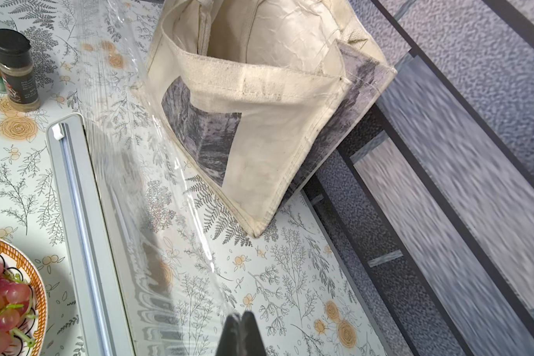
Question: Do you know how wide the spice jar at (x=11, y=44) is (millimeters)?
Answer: 42 mm

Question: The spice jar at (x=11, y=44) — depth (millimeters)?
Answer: 331 mm

